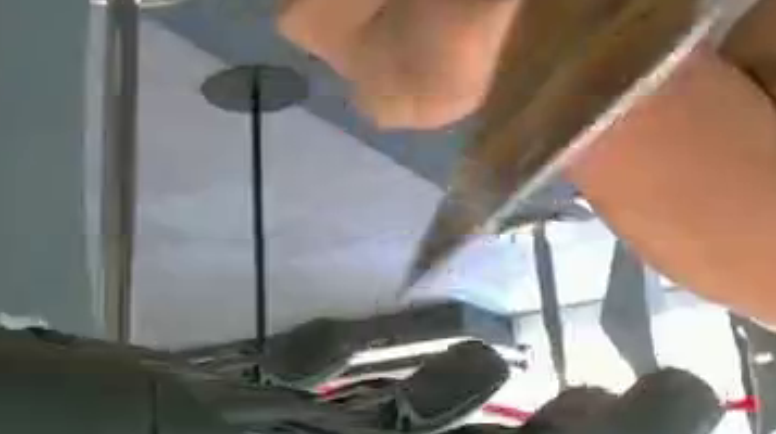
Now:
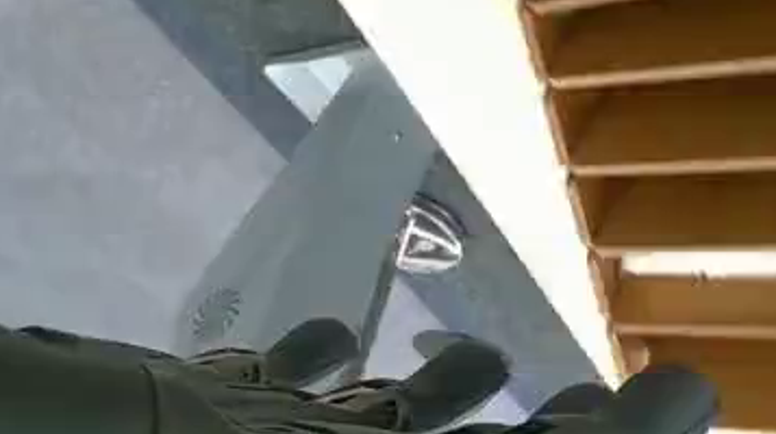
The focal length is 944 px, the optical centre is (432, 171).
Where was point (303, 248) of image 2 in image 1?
out of view
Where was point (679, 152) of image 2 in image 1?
out of view
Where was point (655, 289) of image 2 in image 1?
out of view
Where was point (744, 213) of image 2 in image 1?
out of view
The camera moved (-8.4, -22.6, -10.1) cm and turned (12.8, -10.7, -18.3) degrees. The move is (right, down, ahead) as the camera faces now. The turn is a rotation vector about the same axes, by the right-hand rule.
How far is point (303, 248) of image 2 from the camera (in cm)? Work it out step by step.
Match in image 1: out of view, so can't triangulate
Depth ≈ 139.1 cm
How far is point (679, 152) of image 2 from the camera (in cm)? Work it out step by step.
Match in image 1: out of view, so can't triangulate
Depth ≈ 24.2 cm
